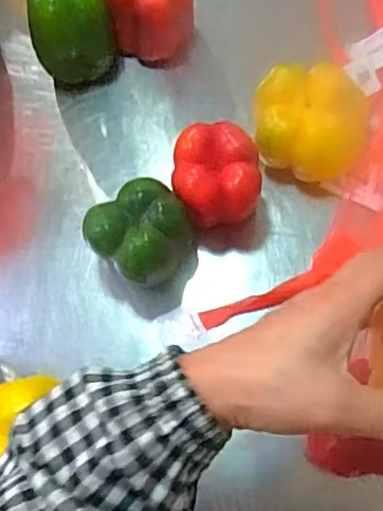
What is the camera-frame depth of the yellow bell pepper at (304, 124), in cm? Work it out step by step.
Edge pixels: (317, 63), (317, 185)
Actual size across the view: about 10.9 cm
Apparent size = 185 - 63 = 122 px
Focal length: about 610 px
Distance = focal length * actual size / apparent size = 610 * 10.9 / 122 = 54.5 cm
